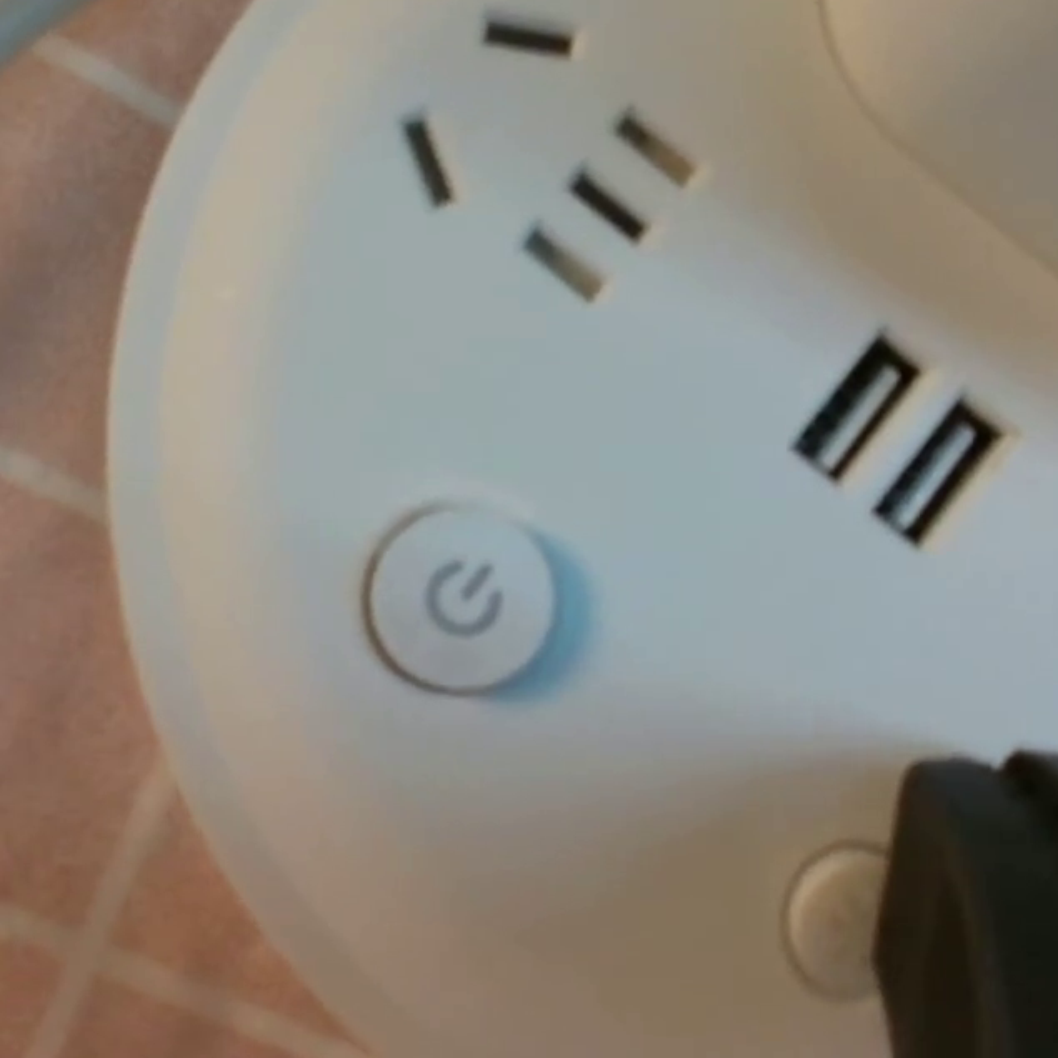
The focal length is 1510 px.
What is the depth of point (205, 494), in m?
0.123
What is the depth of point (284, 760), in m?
0.122
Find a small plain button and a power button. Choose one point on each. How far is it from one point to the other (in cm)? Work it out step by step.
Small plain button: pixel (828, 905), depth ≈ 12.1 cm
Power button: pixel (460, 602), depth ≈ 12.0 cm
Offset across the image ≈ 3.8 cm
Depth offset = 12.1 − 12.0 = 0.1 cm
Distance = √(offset across the image² + depth offset²) = √(3.8² + 0.1²) = 3.8 cm
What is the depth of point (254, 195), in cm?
12.4
